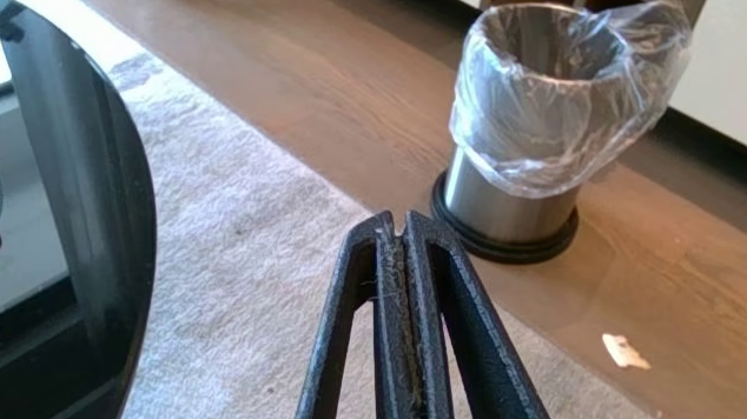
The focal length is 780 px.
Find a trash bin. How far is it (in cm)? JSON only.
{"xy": [534, 143], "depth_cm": 96.0}
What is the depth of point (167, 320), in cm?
102.1
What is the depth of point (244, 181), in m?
1.219
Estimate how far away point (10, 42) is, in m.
0.649
